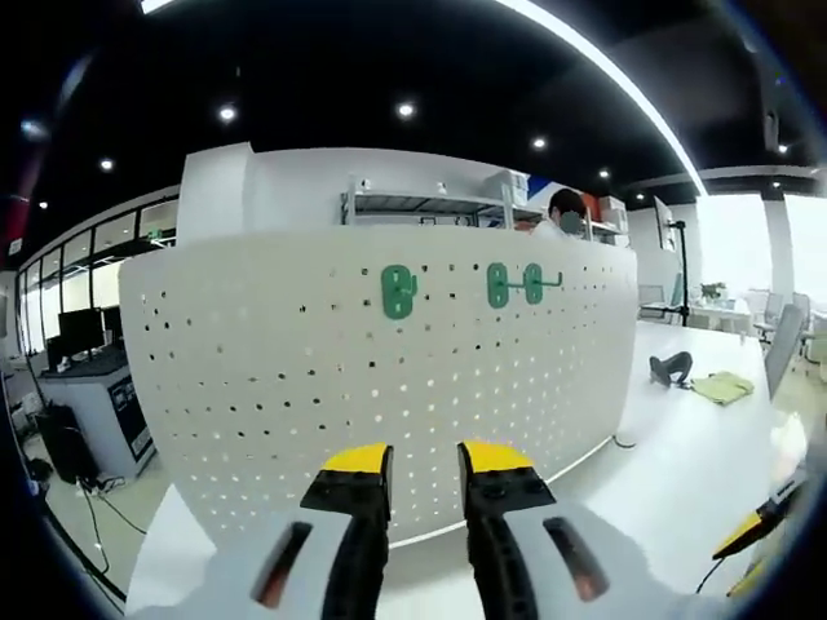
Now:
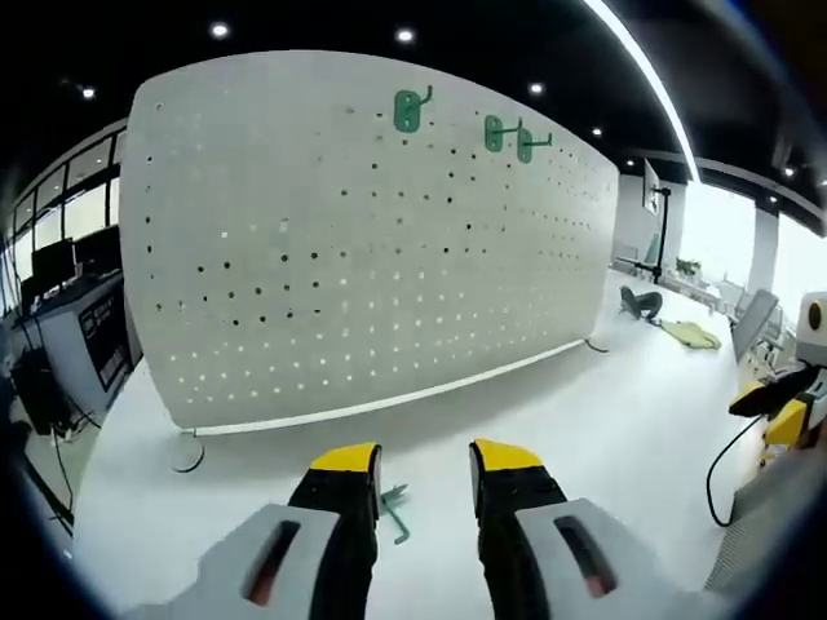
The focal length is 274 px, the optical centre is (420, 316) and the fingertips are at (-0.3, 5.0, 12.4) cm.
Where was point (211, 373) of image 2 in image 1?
[231, 495]
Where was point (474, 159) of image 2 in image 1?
[479, 322]
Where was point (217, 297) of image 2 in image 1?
[228, 434]
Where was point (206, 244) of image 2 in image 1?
[210, 390]
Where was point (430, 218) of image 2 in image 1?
[435, 382]
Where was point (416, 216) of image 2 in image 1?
[419, 382]
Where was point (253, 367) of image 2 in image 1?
[272, 493]
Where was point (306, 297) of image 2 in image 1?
[315, 439]
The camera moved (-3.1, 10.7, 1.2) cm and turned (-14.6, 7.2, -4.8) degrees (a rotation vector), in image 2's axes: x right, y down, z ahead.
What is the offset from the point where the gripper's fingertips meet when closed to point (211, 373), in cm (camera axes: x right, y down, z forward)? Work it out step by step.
Same point in image 1: (231, 495)
Lens distortion: too large to triangulate
Estimated depth ≈ 20.1 cm
Right of the camera ≈ -20.0 cm
Down from the camera ≈ 5.5 cm
From the fingertips = (right, down, depth) − fingertips = (-20.0, 5.5, 20.1) − (-0.3, 5.0, 12.4) = (-19.7, 0.5, 7.7) cm
Between the fingers? no
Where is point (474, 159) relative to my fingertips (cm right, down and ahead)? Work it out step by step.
Same point in image 1: (479, 322)
Lens distortion: too large to triangulate
Estimated depth ≈ 24.4 cm
Right of the camera ≈ 5.6 cm
Down from the camera ≈ -16.1 cm
From the fingertips = (right, down, depth) − fingertips = (5.6, -16.1, 24.4) − (-0.3, 5.0, 12.4) = (5.9, -21.1, 12.0) cm
Between the fingers? no
